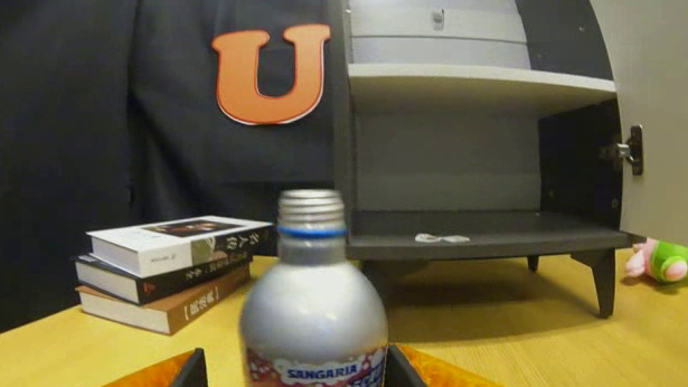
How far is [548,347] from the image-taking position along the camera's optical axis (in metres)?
0.315

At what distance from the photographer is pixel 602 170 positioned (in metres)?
0.373

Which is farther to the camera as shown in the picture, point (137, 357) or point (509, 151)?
point (509, 151)

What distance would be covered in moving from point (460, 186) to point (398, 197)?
0.109m

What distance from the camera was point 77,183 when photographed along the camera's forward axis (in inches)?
25.46

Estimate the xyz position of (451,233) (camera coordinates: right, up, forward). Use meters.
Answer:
(0.130, -0.053, 0.415)

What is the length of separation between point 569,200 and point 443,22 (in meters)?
0.413

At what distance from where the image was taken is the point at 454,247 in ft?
1.176

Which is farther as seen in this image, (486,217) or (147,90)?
(147,90)

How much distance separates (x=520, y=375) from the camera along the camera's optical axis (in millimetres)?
272

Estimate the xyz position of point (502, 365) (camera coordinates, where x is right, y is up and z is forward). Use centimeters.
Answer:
(16.6, -19.3, 29.7)

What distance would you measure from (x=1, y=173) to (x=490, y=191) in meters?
0.956

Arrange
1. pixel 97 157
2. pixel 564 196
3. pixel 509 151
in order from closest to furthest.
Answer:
1. pixel 564 196
2. pixel 509 151
3. pixel 97 157

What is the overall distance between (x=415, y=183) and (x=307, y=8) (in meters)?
0.585

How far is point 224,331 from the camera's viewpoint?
0.392 meters

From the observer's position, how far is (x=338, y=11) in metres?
0.342

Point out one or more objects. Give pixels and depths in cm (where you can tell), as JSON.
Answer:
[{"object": "cabinet", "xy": [476, 81], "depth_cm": 33.3}, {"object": "bottle", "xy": [313, 356], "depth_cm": 10.7}, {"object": "plush toy", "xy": [663, 261]}, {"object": "wooden table", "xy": [632, 361]}]

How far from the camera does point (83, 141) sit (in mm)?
659
